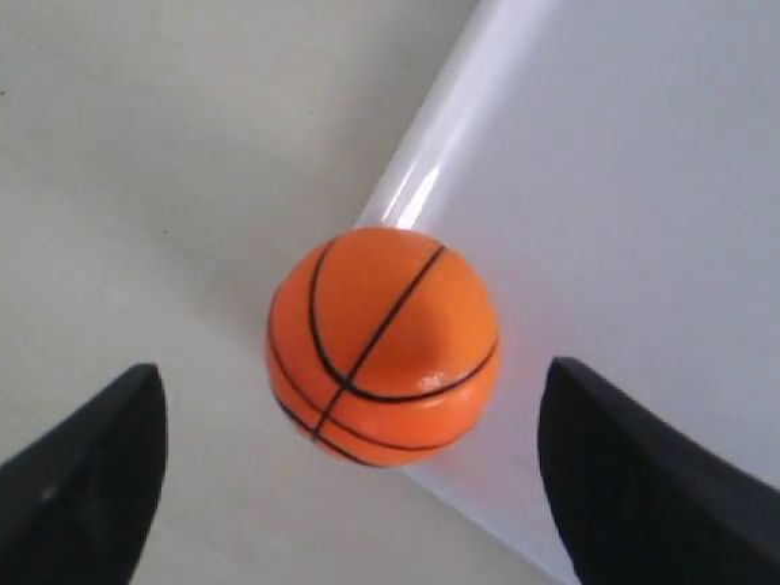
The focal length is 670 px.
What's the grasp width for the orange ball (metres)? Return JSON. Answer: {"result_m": 0.054}
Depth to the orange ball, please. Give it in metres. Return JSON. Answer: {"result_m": 0.142}
